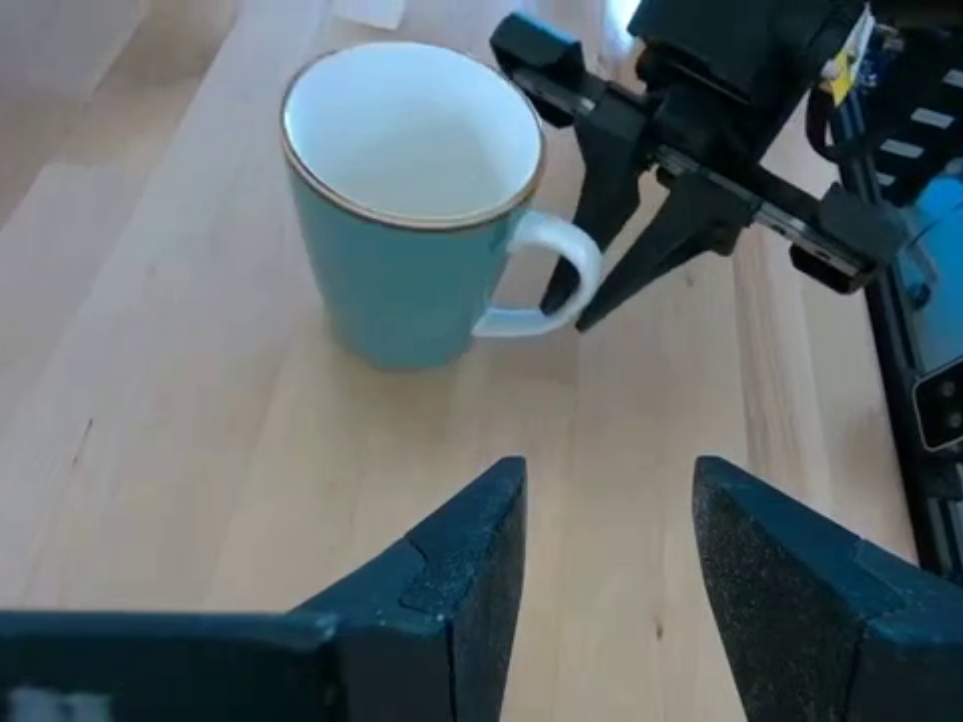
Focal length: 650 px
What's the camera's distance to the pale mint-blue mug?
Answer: 0.229 m
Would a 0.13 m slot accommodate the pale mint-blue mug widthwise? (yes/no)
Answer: yes
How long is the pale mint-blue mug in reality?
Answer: 0.130 m
